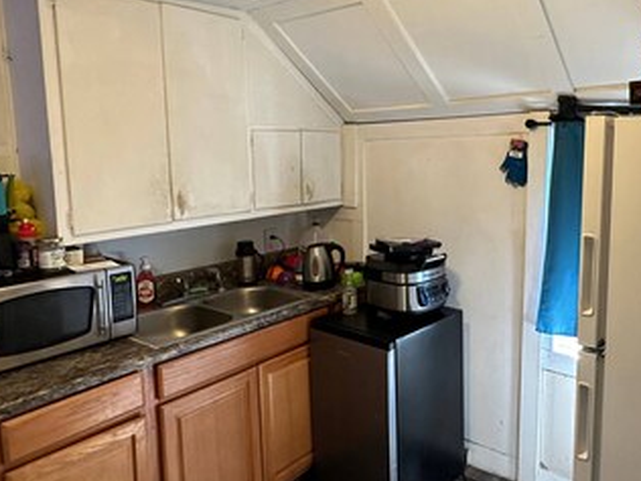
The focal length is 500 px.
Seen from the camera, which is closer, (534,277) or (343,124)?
(534,277)

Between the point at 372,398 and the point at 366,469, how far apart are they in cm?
34

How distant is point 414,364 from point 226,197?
116 centimetres

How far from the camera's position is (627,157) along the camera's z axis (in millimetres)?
971

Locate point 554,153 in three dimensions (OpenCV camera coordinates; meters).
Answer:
(1.02, -0.38, 2.00)

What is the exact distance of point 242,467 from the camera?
2.27 metres

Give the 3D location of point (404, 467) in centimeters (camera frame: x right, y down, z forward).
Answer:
(39, 98, 221)

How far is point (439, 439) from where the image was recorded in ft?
7.87

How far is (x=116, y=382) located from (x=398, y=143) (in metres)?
1.75

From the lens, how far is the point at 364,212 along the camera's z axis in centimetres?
297

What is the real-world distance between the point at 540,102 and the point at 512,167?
0.32 meters

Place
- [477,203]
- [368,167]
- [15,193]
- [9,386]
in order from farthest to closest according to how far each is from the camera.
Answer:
[368,167] > [477,203] > [15,193] > [9,386]

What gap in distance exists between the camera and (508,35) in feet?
5.94

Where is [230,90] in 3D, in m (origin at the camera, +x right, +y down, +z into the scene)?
(-0.39, -0.71, 2.38)

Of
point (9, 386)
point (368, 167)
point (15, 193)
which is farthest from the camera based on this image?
point (368, 167)

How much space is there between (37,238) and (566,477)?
2.47 m

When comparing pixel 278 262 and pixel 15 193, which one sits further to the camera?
pixel 278 262

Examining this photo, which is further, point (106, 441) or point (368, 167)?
point (368, 167)

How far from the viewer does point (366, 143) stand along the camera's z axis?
9.53 feet

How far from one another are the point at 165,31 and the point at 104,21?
0.79 ft

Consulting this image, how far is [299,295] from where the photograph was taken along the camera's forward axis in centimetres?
260

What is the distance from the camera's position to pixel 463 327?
101 inches

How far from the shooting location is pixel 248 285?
9.29 feet
